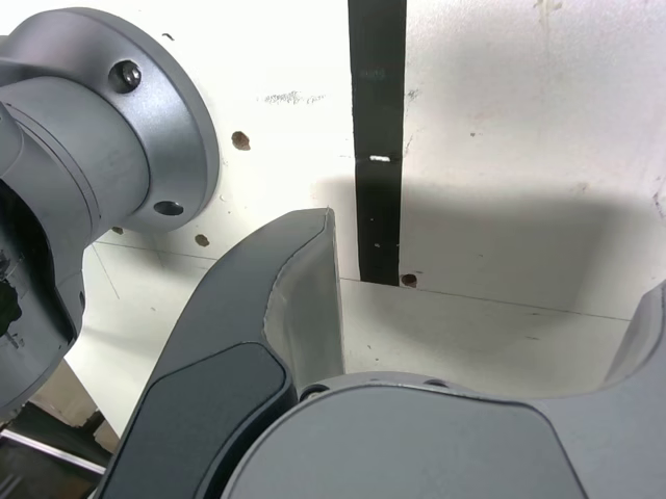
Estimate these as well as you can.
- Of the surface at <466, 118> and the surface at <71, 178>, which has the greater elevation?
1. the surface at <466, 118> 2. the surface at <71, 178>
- 2
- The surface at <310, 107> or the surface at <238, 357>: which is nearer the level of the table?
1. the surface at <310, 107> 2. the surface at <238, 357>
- 1
